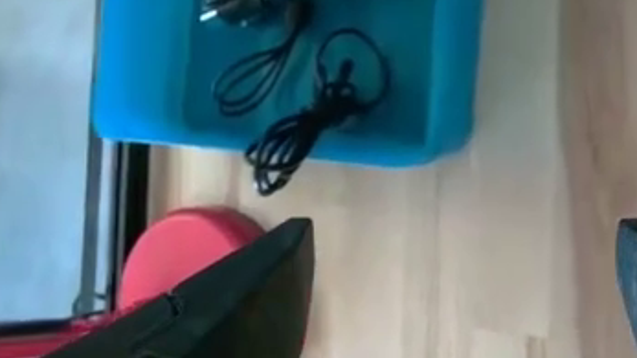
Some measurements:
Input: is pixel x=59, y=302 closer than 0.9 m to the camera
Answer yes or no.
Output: No.
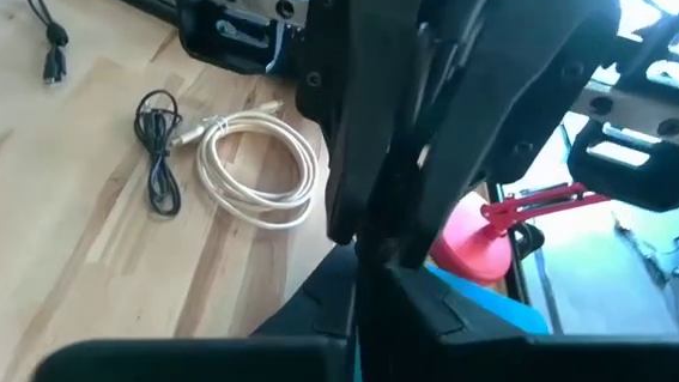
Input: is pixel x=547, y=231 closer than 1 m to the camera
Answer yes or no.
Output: No.
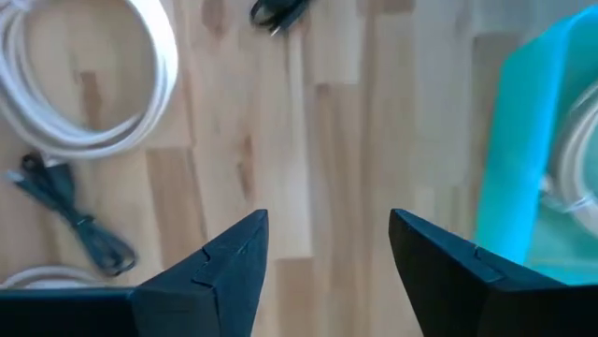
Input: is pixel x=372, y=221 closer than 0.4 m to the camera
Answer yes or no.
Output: Yes.
